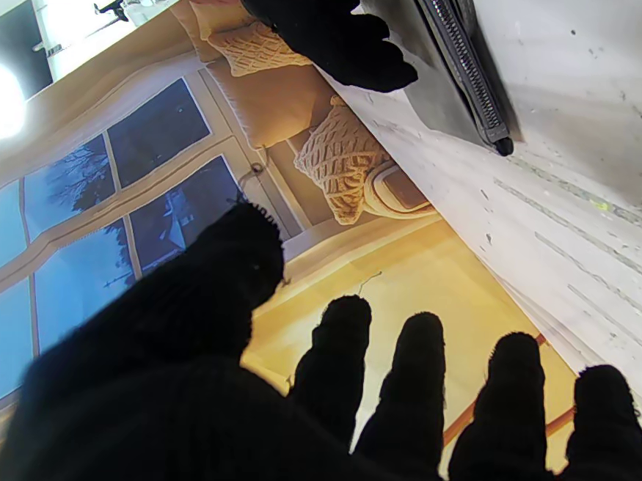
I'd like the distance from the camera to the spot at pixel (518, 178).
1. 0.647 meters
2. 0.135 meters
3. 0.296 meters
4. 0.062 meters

3

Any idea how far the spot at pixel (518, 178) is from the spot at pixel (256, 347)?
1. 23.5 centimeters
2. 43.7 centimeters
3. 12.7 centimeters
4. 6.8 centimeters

2

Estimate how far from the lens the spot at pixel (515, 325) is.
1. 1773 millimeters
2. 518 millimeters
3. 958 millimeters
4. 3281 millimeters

2

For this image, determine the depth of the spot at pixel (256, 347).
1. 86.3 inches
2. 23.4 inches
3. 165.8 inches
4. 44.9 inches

2

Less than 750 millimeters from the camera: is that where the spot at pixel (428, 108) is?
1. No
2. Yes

2

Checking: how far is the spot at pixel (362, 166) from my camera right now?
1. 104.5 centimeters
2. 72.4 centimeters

2

